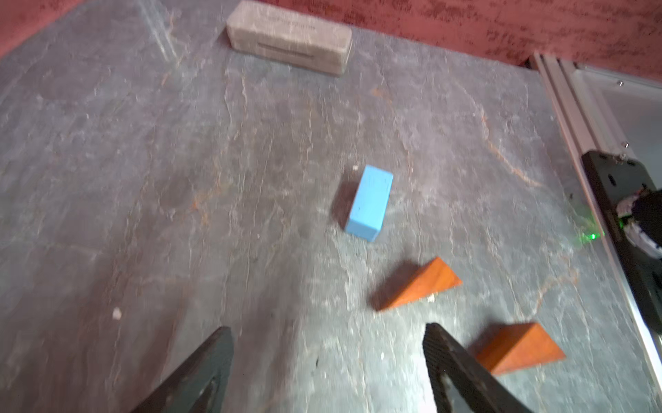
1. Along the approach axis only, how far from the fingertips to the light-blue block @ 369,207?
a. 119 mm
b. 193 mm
a. 119 mm
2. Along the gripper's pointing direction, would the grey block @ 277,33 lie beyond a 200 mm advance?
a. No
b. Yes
b. Yes
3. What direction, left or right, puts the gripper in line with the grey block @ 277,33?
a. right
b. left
b. left
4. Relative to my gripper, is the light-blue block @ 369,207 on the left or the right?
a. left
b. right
b. right
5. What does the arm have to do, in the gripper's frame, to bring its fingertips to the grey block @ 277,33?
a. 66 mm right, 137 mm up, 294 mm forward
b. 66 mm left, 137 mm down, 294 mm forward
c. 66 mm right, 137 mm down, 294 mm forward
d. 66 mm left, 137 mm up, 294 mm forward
d. 66 mm left, 137 mm up, 294 mm forward
